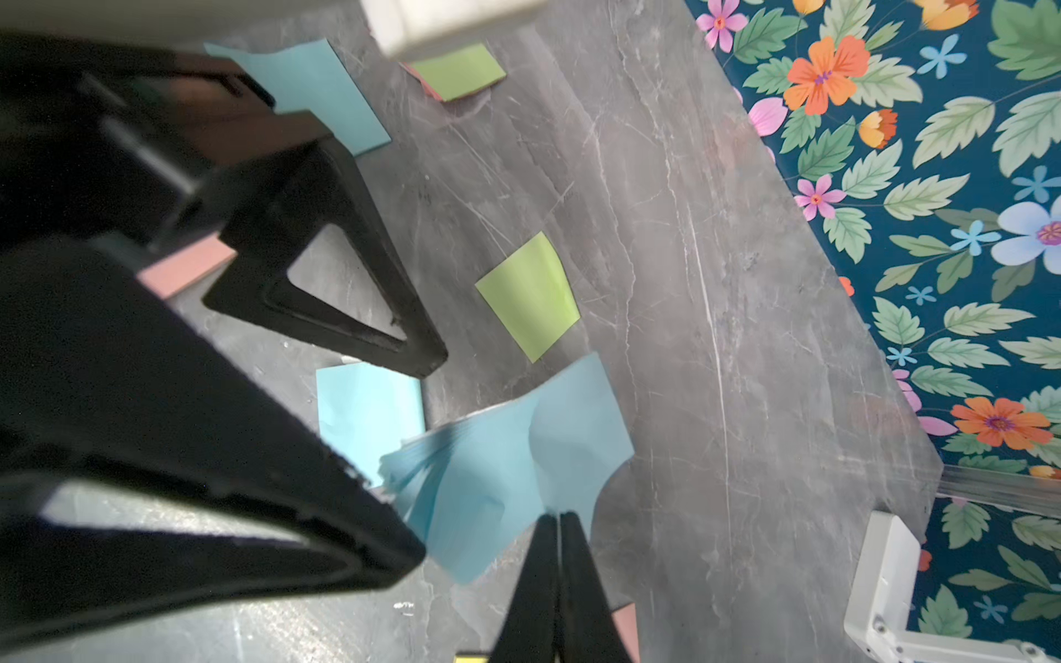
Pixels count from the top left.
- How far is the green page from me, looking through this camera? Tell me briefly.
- Close to 30.4 centimetres.
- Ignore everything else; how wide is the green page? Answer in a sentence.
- That'd be about 6.9 centimetres.
